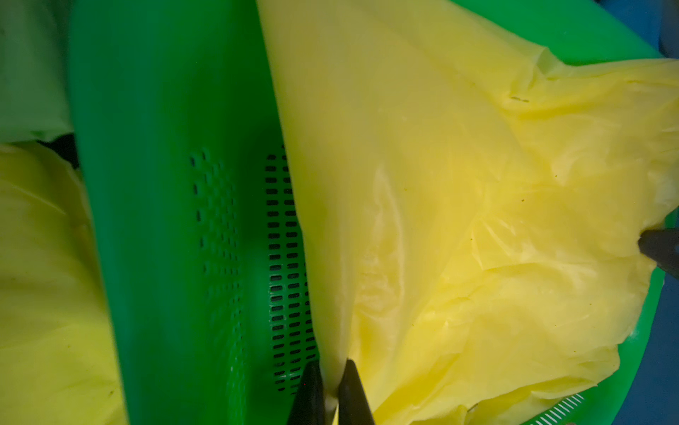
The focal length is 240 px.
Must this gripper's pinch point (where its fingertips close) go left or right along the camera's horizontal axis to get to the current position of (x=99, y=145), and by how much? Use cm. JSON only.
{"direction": "left", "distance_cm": 4.9}

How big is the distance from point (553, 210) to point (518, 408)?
159 mm

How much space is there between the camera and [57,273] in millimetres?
105

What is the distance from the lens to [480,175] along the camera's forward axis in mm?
133

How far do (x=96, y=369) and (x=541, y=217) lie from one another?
0.268 metres

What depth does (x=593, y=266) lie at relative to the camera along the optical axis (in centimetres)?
17.4

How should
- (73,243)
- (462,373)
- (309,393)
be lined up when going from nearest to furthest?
(309,393)
(73,243)
(462,373)

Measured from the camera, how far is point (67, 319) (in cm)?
10.8

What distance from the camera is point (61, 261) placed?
10.6 cm

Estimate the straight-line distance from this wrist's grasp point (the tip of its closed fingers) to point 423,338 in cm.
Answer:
8.6

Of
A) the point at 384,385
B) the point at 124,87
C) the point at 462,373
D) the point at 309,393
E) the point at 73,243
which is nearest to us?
the point at 124,87

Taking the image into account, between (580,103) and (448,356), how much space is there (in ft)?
0.562

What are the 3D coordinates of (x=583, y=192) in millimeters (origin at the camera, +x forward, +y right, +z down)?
(159, 165, -15)

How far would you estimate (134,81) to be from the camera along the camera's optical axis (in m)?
0.051

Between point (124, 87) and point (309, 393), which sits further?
point (309, 393)

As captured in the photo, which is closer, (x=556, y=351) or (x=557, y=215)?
(x=557, y=215)

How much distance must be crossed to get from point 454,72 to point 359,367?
5.69 inches

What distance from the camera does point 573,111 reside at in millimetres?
143

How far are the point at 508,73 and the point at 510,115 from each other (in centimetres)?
2.6

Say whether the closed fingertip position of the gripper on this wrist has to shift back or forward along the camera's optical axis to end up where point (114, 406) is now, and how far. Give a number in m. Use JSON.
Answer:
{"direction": "forward", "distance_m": 0.027}

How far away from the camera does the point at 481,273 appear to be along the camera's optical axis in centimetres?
15.8

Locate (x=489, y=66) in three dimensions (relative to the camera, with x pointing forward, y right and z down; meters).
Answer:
(0.114, 0.073, -0.067)

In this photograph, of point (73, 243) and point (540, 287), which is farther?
point (540, 287)

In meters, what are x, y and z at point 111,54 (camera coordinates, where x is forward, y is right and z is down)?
(0.048, -0.046, -0.031)

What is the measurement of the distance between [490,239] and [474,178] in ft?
0.148

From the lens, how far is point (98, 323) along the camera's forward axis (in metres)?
0.113

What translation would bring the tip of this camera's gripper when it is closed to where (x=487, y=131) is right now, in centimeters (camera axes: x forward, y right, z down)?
(2.9, 7.9, -9.2)
